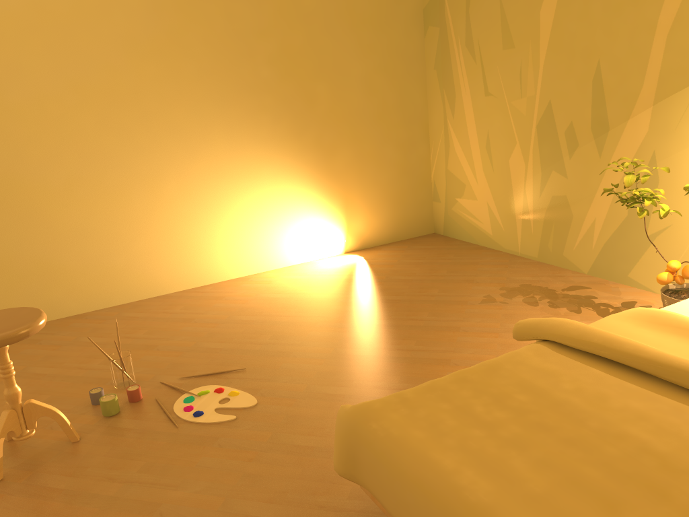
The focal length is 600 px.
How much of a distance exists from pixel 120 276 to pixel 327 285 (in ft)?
4.56

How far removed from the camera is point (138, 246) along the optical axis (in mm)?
4017

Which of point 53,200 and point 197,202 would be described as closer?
point 53,200

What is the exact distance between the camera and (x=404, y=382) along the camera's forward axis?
263 centimetres

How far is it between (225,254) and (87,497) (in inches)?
95.3

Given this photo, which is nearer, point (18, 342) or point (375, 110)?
point (18, 342)

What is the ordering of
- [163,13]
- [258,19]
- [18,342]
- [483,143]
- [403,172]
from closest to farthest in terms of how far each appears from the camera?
[18,342]
[163,13]
[258,19]
[483,143]
[403,172]

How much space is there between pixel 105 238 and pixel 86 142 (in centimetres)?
62

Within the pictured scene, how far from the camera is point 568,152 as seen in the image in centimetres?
370

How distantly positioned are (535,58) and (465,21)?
2.45ft

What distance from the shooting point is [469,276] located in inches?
155

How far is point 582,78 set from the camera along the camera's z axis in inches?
138

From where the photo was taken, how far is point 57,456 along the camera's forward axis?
90.7 inches

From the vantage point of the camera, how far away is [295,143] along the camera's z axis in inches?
173

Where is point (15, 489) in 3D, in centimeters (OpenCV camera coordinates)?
(-117, 82, 213)

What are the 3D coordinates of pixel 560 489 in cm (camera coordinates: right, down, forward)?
(45, 48, 124)

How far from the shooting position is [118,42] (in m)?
3.71

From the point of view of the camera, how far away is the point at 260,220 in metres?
4.39

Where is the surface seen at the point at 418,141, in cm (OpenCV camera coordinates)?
(60, -96, 489)

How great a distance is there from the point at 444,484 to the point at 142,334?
2588mm

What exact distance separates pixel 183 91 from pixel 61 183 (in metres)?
0.97

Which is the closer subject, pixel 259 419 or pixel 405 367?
pixel 259 419

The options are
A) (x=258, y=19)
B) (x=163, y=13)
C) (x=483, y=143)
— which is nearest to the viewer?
(x=163, y=13)
